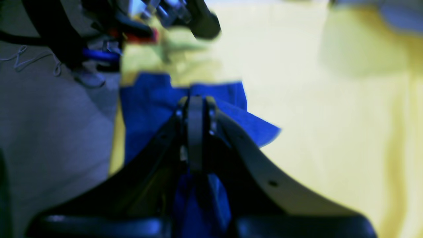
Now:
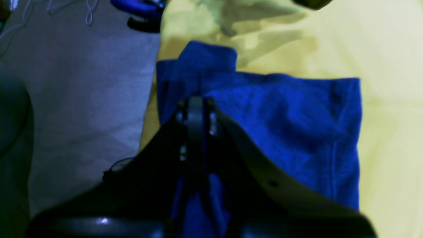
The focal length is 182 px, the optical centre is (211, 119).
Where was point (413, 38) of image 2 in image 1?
[271, 52]
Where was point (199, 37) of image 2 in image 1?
[148, 69]
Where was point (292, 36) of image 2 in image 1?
[205, 61]
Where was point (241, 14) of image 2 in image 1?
[173, 52]
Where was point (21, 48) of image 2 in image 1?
out of view
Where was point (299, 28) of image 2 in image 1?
[209, 57]
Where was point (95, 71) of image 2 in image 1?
[66, 117]
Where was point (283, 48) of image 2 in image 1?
[200, 68]
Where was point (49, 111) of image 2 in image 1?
[17, 165]
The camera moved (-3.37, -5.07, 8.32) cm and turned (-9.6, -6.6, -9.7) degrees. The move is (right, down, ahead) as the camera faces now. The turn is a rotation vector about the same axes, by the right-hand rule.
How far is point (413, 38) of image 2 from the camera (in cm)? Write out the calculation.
Same point in image 1: (271, 52)
Lens distortion: too large to triangulate
Depth ~ 14.4 cm
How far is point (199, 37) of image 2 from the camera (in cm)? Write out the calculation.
Same point in image 1: (148, 69)
Lens distortion: small
Corrected for the turn = (148, 69) rotated by (9.6, 6.6, 9.7) degrees = (179, 28)
Disparity in x = 179 - 199 = -20 px
Pixels from centre = 179 - 211 = -32 px
Depth = (focal length * move right - pixels from centre * move ahead) / disparity = (182 * (-3.37) - (-32) * 8.32) / (-20) = (-613.34 - (-266.24)) / (-20) = -347.1 / (-20) = 17.4 cm
